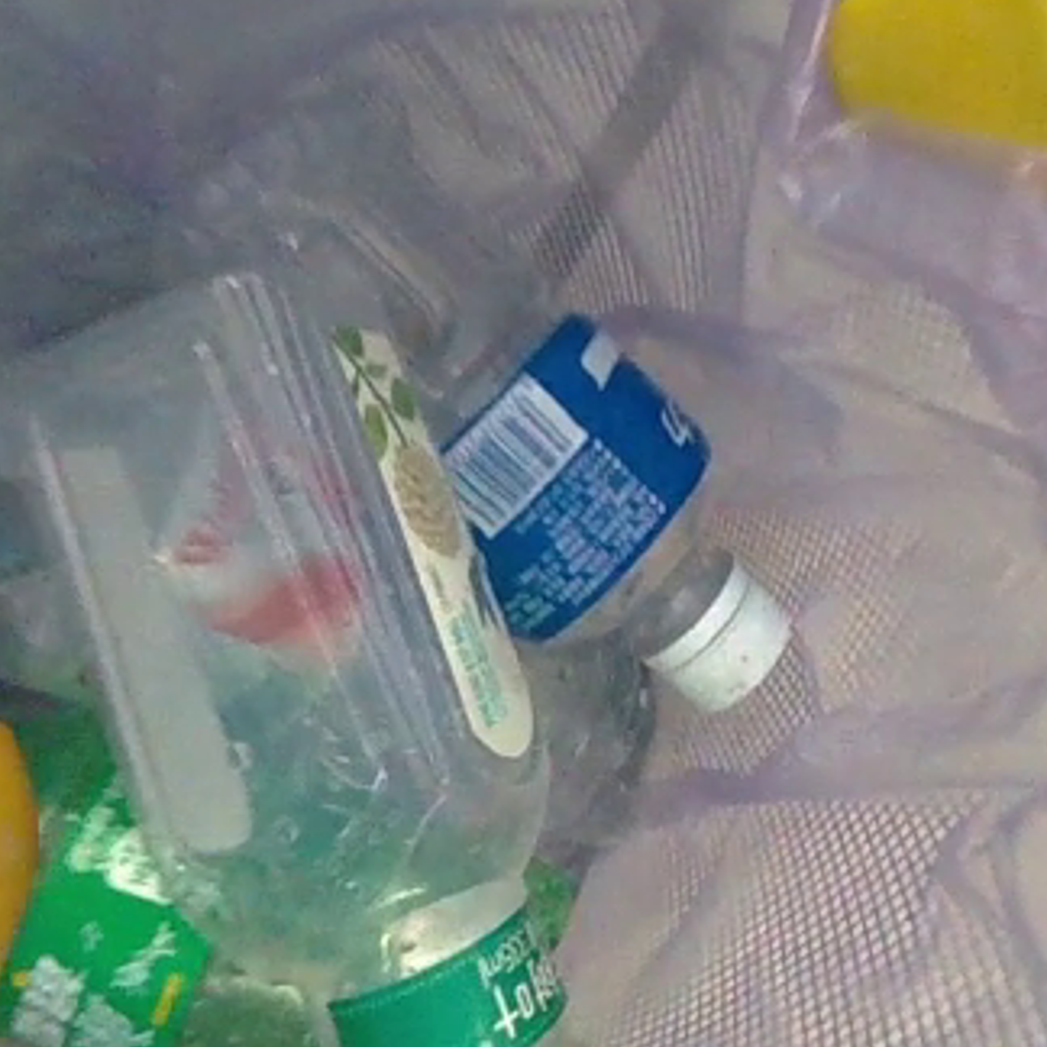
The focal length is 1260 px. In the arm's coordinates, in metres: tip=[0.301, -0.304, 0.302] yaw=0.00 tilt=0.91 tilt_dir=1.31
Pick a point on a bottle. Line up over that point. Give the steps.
Bottle: pixel (305, 664)
Spot straight below the gripper: (407, 827)
Gap right in the picture ~ -0.019 m
Gap up in the picture ~ 0.025 m
Picture right, in the arm's axes = (cos(yaw), sin(yaw)) = (cos(0.00), sin(0.00)) = (1.000, 0.000)
Picture up, in the arm's axes = (-sin(yaw), cos(yaw)) = (0.000, 1.000)
Move = gap right * picture right + gap up * picture up = -0.019 * (1.000, 0.000) + 0.025 * (0.000, 1.000) = (-0.019, 0.025) m
Goal = tip + move = (0.301, -0.304) + (-0.019, 0.025) = (0.282, -0.279) m
Distance to move = sqrt((-0.019)**2 + 0.025**2) = 0.031 m
Lined up to begin with (within 0.02 m)? 0.031 >= 0.02, so no
